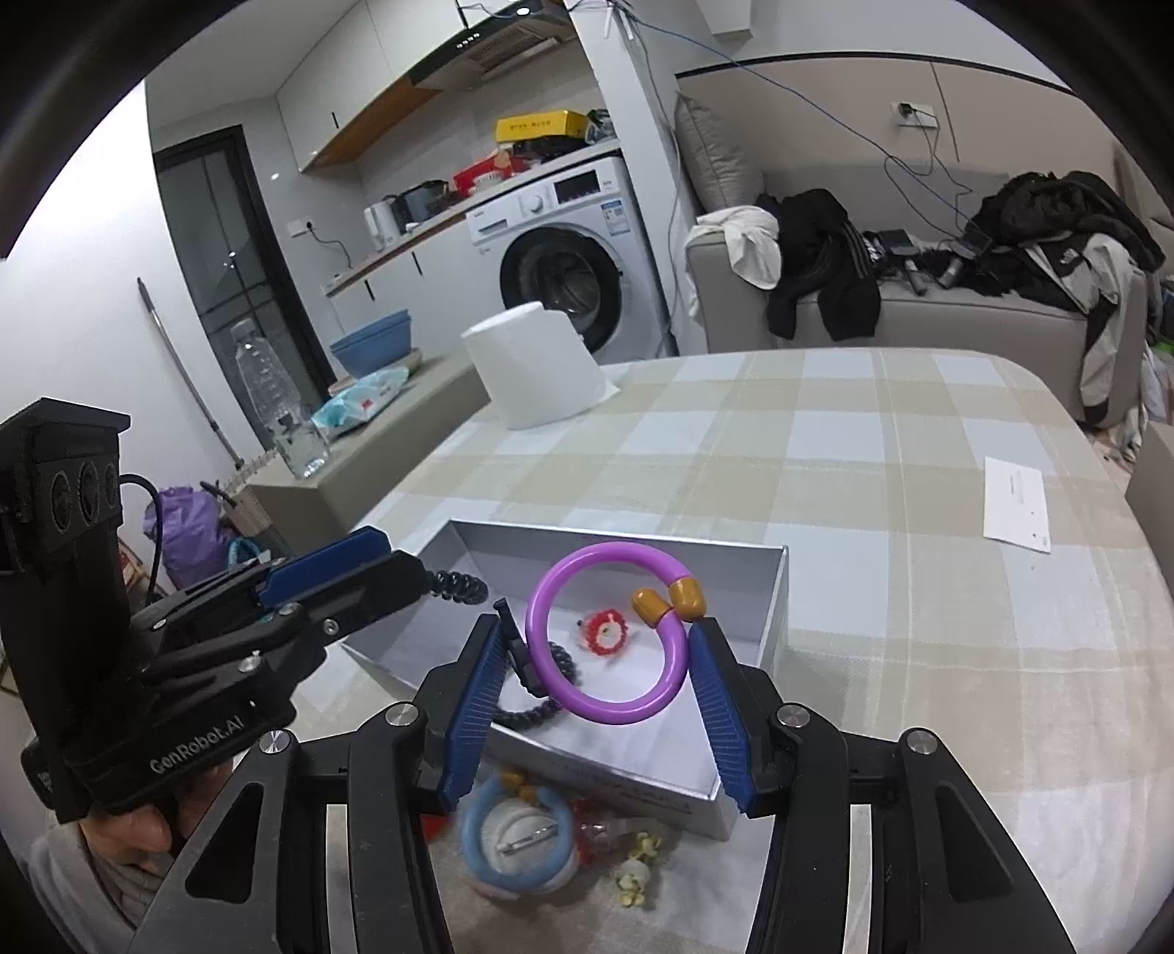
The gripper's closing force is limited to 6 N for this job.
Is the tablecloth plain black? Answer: No
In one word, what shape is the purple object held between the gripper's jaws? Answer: Ring
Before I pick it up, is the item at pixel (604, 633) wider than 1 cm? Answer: Yes
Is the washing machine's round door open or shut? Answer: Shut
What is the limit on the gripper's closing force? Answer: 6 N
